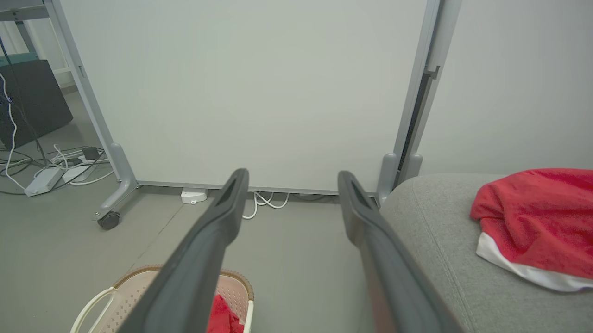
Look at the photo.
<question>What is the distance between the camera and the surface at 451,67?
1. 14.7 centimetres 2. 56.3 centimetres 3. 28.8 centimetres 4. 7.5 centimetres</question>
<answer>2</answer>
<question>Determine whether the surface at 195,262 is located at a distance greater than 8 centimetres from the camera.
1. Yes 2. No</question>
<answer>2</answer>
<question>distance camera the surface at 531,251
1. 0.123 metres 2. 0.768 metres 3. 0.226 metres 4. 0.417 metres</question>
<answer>3</answer>
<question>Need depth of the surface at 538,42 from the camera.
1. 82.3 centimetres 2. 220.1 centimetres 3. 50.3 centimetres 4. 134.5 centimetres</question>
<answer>3</answer>
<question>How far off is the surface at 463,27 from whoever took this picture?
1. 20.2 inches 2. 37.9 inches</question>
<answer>1</answer>
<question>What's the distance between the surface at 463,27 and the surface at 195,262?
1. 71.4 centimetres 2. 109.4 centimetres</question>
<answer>1</answer>
